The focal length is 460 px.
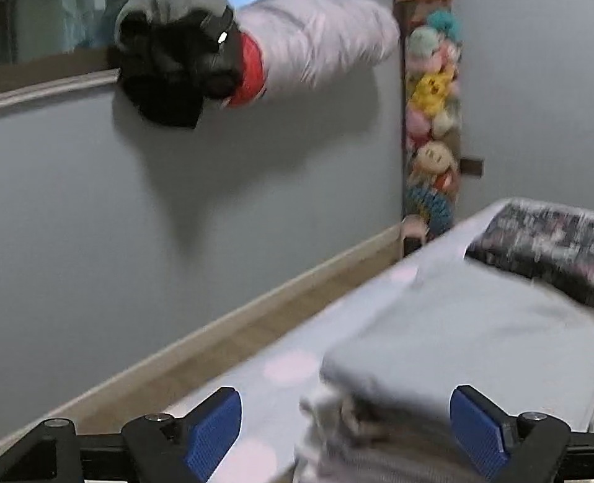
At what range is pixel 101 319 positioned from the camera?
4.193 ft

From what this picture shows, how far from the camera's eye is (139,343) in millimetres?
1388

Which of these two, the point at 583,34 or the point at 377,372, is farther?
the point at 583,34

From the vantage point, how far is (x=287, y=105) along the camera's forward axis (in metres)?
1.615

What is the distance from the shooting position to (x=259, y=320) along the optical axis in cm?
170.8

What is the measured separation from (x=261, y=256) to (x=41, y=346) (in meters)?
0.848

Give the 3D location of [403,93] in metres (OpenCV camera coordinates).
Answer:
(0.499, -0.726, 2.117)

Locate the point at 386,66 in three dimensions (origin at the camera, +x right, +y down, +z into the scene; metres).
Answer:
(0.394, -0.816, 1.993)

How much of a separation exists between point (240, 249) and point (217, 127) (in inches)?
17.16

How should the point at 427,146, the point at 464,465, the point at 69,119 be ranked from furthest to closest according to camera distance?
the point at 427,146 > the point at 69,119 > the point at 464,465

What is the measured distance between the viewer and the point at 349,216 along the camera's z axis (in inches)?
79.23

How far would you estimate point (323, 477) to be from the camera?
31.0cm

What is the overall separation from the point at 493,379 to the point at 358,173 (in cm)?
177.6

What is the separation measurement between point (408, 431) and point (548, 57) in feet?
6.366

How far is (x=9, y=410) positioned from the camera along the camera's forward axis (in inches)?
42.68

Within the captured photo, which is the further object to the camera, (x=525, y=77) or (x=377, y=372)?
(x=525, y=77)

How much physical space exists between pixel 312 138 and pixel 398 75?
0.660 meters

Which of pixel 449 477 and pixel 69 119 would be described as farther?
pixel 69 119

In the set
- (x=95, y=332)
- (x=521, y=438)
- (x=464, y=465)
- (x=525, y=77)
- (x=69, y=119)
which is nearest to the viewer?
(x=521, y=438)

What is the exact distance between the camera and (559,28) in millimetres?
1579

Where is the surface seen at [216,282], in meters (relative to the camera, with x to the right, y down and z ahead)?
(-0.278, 0.138, 1.572)

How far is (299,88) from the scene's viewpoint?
54.85 inches

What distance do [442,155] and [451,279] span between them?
1787 mm
